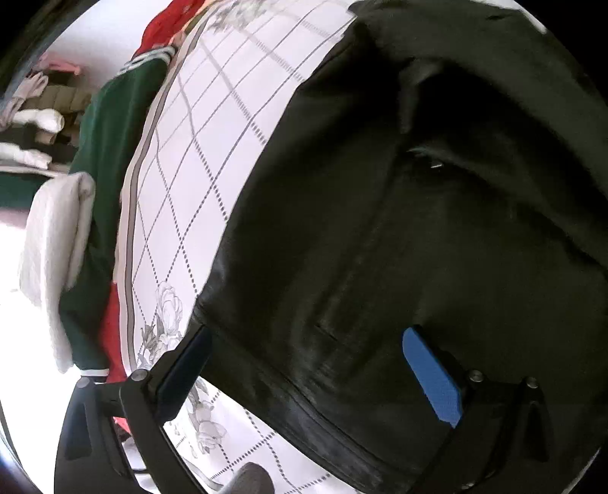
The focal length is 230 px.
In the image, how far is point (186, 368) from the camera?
7.8cm

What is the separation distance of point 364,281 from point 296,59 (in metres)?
0.21

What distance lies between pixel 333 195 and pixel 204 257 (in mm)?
126

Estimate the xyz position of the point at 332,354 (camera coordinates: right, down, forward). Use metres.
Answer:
(0.016, 0.052, 0.121)

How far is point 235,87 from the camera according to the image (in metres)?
0.19

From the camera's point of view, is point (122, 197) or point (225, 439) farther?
point (122, 197)

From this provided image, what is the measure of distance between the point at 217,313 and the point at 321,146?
0.12m

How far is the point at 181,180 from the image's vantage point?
0.21 meters

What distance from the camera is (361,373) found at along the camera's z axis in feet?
0.37

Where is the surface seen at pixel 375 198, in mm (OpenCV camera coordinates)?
(38, -33, 119)

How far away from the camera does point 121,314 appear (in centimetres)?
25.5

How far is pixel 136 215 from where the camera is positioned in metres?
0.24

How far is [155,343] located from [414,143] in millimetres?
301

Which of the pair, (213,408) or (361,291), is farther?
(213,408)

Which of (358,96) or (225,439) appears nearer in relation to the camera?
(358,96)

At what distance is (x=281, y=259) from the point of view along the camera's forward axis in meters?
0.14

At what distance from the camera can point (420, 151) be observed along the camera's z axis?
0.354 feet
